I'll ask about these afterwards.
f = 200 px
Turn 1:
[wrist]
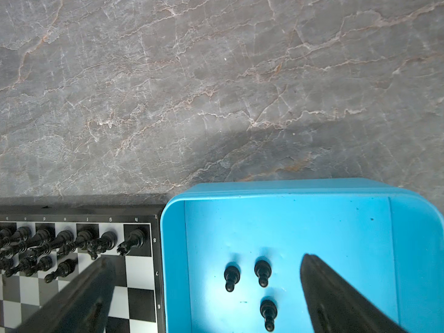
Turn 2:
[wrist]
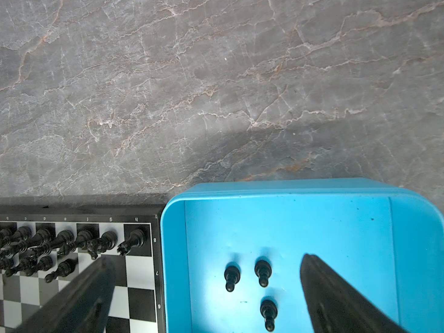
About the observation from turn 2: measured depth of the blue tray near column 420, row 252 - 13.7 cm
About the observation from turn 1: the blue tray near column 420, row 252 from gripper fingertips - 15.2 cm
